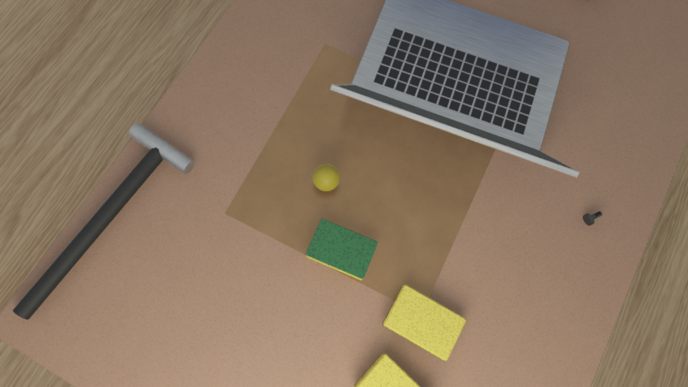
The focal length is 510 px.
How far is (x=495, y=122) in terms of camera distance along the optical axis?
842mm

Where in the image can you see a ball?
(325, 177)

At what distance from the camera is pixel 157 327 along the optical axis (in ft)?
2.44

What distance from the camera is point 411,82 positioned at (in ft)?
2.81

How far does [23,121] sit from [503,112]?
1.71 meters

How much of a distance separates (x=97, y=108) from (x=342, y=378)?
5.013 feet

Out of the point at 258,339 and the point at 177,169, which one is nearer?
the point at 258,339

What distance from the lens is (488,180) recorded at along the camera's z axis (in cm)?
82.8

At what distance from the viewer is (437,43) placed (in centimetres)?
87.8

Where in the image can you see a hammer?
(105, 214)

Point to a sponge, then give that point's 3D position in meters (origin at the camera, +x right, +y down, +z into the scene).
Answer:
(424, 322), at (0.116, 0.188, 0.737)

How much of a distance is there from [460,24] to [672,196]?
55.32 inches

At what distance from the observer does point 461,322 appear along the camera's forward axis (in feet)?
2.43

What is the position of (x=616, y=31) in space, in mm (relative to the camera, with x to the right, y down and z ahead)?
(491, -292, 917)

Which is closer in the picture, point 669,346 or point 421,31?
point 421,31

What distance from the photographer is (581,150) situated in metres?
0.85

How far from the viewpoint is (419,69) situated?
2.831ft

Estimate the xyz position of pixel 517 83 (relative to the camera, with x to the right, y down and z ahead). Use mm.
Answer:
(294, -187, 864)

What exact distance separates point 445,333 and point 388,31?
0.51m

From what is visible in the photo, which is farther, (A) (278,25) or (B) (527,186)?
(A) (278,25)
